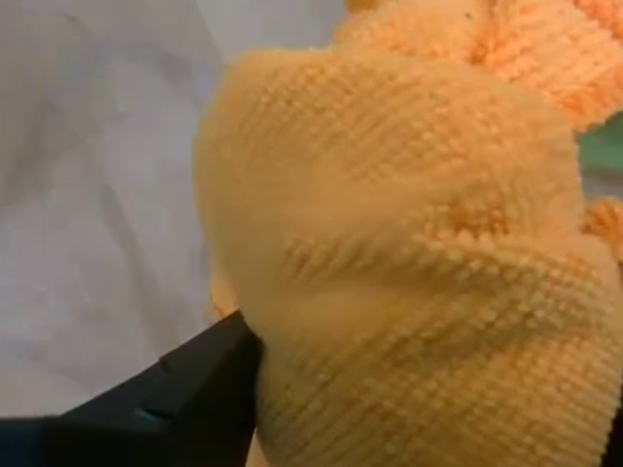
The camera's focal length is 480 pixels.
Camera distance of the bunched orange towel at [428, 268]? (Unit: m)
0.062 m
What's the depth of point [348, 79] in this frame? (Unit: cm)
6.9 cm
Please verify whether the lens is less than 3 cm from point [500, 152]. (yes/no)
no
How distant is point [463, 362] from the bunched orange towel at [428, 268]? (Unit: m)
0.013 m
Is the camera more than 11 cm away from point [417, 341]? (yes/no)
no
